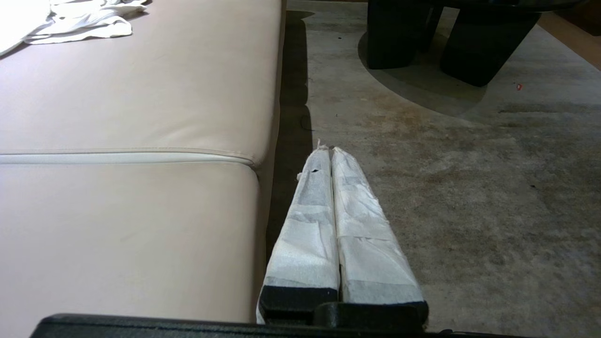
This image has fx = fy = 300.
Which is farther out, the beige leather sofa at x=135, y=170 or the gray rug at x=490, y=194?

the gray rug

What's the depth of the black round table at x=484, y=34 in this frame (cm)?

122.9 cm

